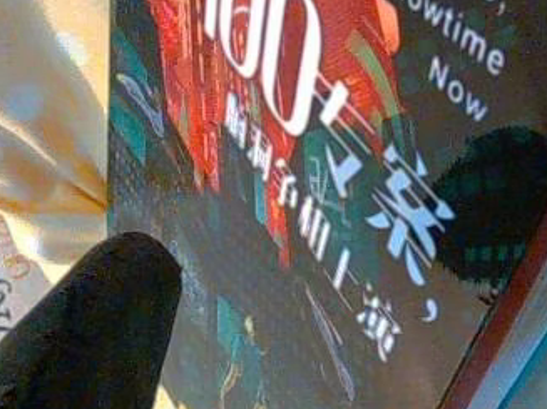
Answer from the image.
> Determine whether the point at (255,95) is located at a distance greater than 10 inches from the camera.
No.
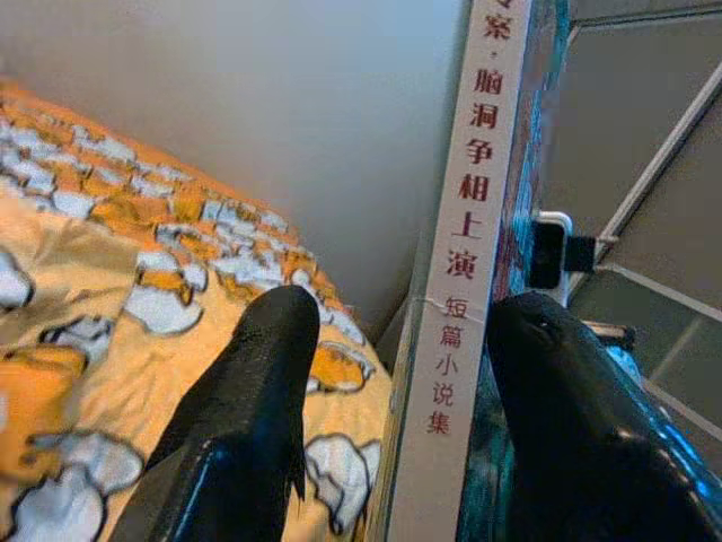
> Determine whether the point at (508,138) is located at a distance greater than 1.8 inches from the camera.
Yes.
